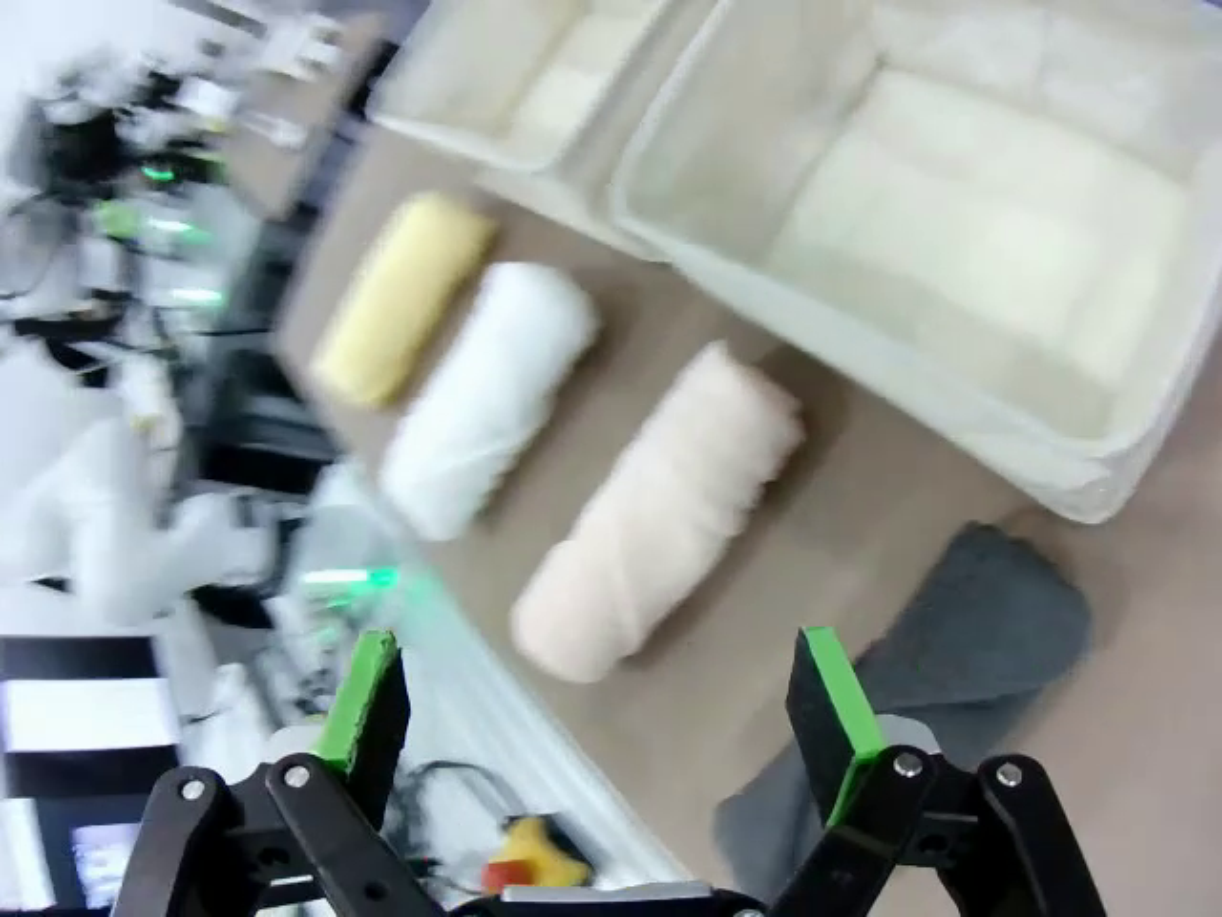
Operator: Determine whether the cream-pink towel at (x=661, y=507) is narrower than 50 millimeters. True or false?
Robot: False
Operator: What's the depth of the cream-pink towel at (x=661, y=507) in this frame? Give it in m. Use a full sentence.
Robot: Along the camera's viewing axis, the cream-pink towel at (x=661, y=507) is 0.370 meters out.
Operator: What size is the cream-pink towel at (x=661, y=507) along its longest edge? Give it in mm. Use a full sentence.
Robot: In the real world, the longest dimension of the cream-pink towel at (x=661, y=507) is about 212 millimeters.
